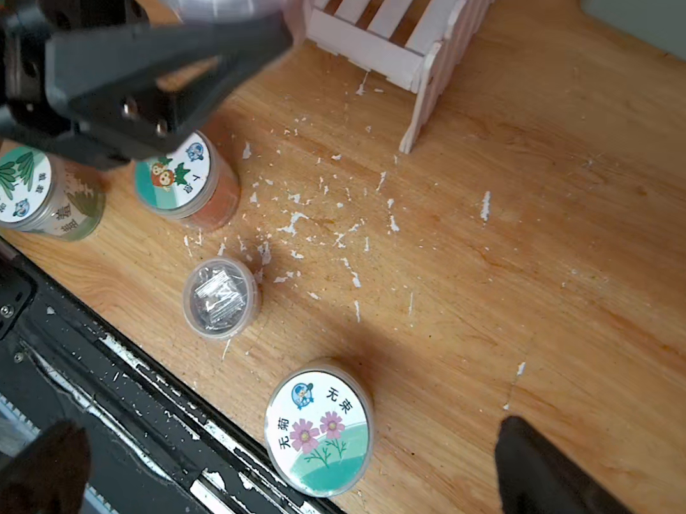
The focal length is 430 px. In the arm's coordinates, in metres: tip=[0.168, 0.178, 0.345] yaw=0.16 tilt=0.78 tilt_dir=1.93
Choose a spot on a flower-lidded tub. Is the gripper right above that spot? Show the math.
Flower-lidded tub: pixel (319, 413)
Spot straight below the gripper: (355, 363)
Gap right in the picture ≈ -0.024 m
Gap up in the picture ≈ -0.031 m
Picture right, in the arm's axes = (cos(yaw), sin(yaw)) = (cos(0.16), sin(0.16)) = (0.987, 0.159)
Picture up, in the arm's axes = (-sin(yaw), cos(yaw)) = (-0.159, 0.987)
Move = gap right × picture right + gap up × picture up = -0.024 × (0.987, 0.159) + (-0.031) × (-0.159, 0.987) = (-0.019, -0.034) m
New position = tip + move = (0.168, 0.178) + (-0.019, -0.034) = (0.149, 0.144) m
Length of the move = √((-0.019)² + (-0.034)²) = 0.039 m
Lined up (within 0.02 m)? 0.039 ≥ 0.02, so no
